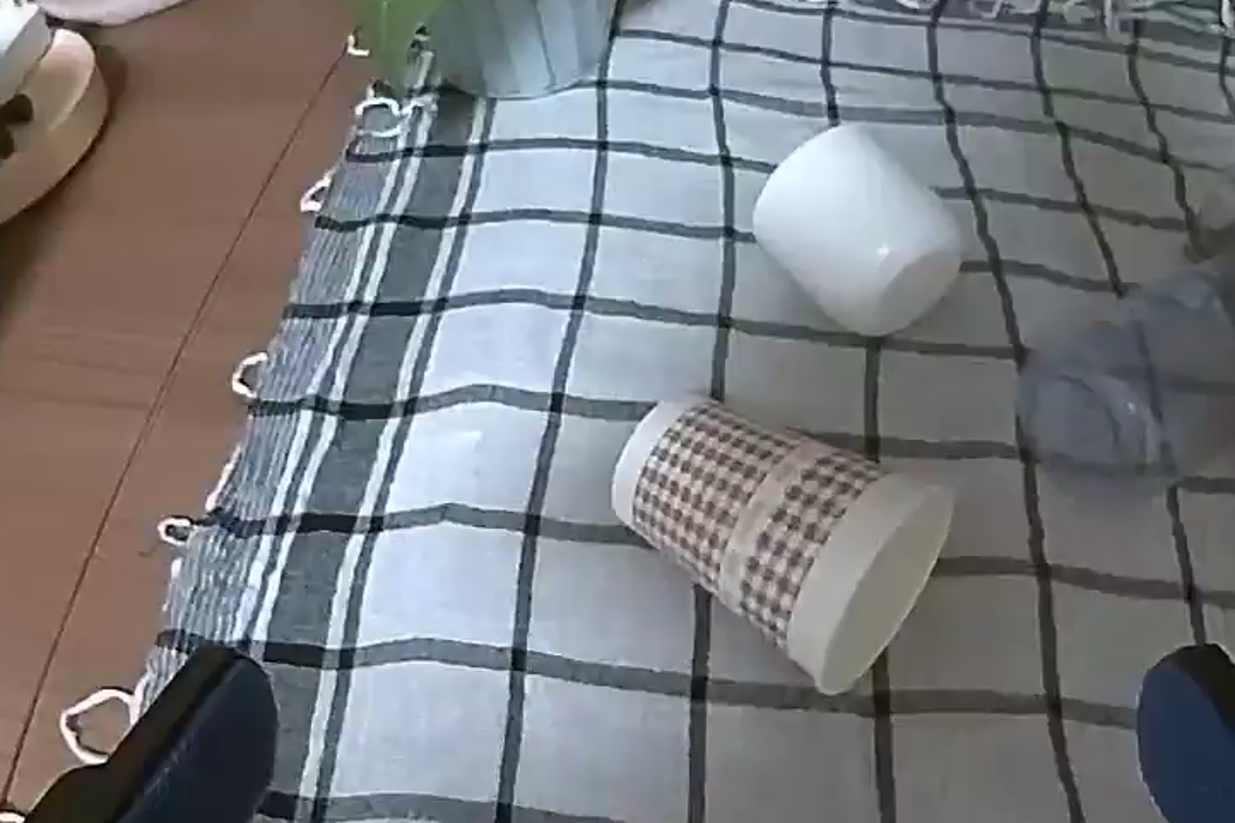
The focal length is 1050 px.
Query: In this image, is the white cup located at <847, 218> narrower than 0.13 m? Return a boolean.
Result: true
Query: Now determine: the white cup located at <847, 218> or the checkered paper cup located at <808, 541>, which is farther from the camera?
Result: the white cup
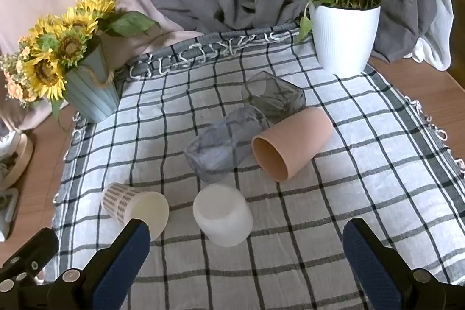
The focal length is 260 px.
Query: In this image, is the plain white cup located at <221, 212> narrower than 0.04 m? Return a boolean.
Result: false
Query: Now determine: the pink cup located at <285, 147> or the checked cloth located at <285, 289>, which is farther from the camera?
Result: the pink cup
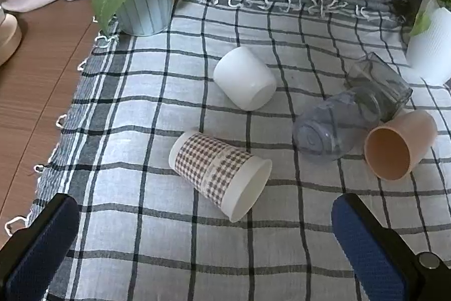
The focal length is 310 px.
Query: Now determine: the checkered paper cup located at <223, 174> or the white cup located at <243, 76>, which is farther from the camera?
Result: the white cup
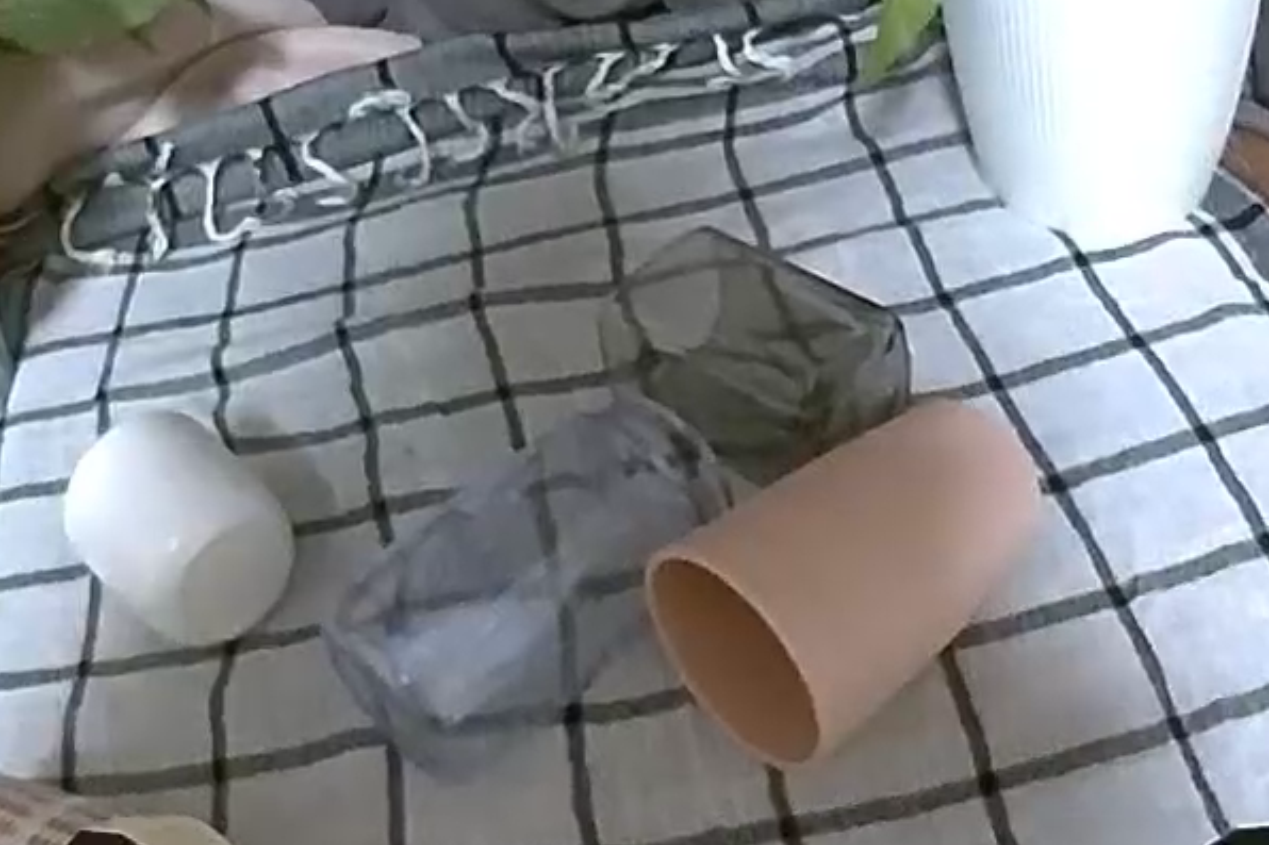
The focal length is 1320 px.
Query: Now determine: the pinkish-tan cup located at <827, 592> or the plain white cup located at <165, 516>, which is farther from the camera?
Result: the plain white cup
